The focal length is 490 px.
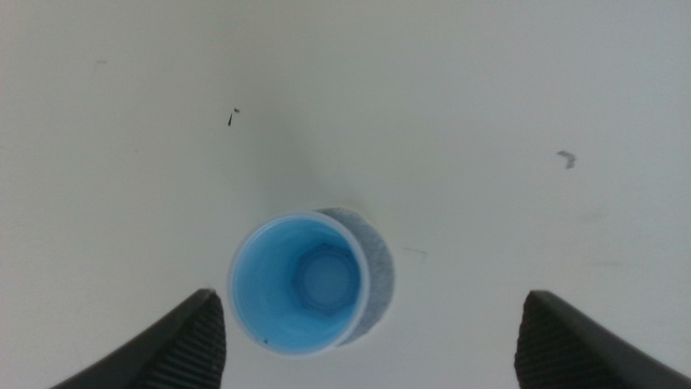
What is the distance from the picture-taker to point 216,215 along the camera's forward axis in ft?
1.080

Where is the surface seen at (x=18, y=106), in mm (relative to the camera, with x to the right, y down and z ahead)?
(-246, -66, 370)

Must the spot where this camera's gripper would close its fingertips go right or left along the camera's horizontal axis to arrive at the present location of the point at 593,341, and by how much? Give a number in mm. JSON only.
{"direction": "right", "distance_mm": 39}

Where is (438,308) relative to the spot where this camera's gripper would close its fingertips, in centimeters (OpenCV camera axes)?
(5.2, 4.1, 19.0)

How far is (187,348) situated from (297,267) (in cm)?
21.4

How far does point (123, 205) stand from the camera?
0.343 meters

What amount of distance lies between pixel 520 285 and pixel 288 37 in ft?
0.731

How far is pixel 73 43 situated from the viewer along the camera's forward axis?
36.6 centimetres

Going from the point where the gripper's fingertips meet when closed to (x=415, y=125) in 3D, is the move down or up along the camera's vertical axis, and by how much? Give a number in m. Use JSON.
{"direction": "up", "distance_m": 0.075}

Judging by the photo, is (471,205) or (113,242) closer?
(471,205)

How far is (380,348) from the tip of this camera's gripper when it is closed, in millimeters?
203

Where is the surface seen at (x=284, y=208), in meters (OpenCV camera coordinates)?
(-0.040, 0.009, 0.321)

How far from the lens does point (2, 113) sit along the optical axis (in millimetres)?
372

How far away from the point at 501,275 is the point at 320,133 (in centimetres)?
14.7

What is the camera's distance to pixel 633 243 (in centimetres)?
30.2

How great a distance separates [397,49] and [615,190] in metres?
0.164

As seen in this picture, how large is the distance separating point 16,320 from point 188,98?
0.659ft

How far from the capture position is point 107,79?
0.357 m

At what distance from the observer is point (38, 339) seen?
345 mm

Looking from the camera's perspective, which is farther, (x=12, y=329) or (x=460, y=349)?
(x=12, y=329)

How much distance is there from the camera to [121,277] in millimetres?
338

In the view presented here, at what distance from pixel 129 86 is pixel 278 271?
0.176 meters

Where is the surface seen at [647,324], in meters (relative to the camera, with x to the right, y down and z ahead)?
(0.181, 0.078, 0.294)

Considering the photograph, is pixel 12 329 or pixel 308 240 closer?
pixel 308 240

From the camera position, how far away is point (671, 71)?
0.305 meters
